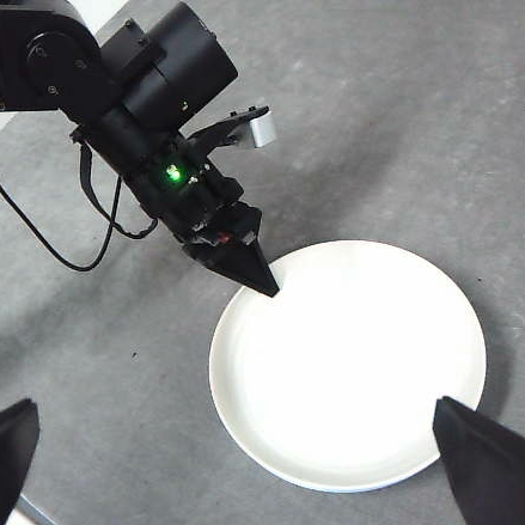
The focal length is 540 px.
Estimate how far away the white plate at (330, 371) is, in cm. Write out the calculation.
Actual span ~ 20.3 cm
Edges: (265, 468), (425, 260)
Span in the image = sqrt((425 - 265)**2 + (468 - 260)**2) = 262 px
Distance from the camera = focal length * actual span / span in the image = 540 * 20.3 / 262 = 41.8 cm
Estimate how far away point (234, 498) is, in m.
0.408
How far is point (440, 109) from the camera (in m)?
0.560
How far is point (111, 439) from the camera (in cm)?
46.9
